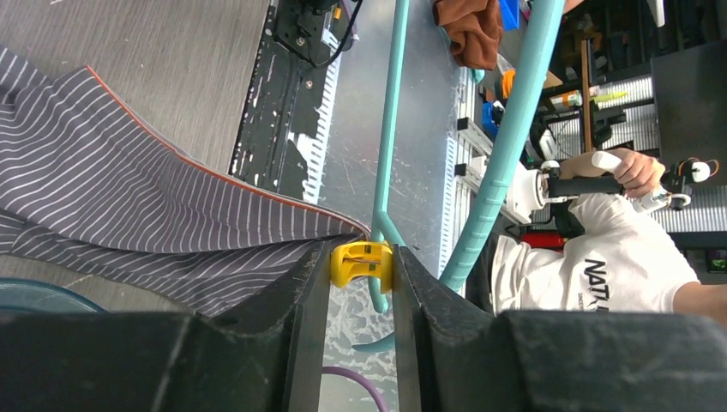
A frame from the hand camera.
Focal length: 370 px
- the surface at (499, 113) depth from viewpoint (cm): 329
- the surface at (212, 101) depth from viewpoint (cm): 39
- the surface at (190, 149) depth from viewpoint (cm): 37
